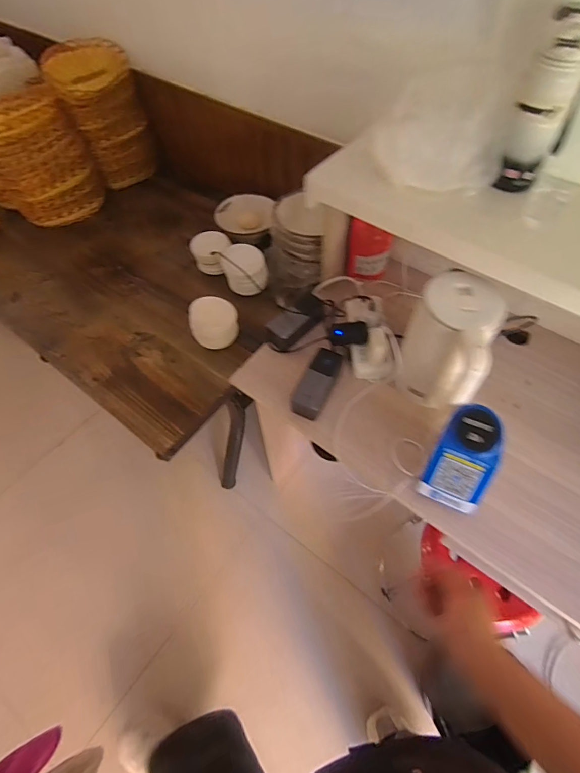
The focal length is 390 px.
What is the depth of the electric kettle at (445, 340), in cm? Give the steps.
Edge pixels: (473, 274), (429, 407)
Real span ≈ 23.6 cm
Span in the image = √((473 - 429)² + (407 - 274)²) = 140 px
Depth = focal length × real span / span in the image = 390 × 23.6 / 140 = 65.7 cm
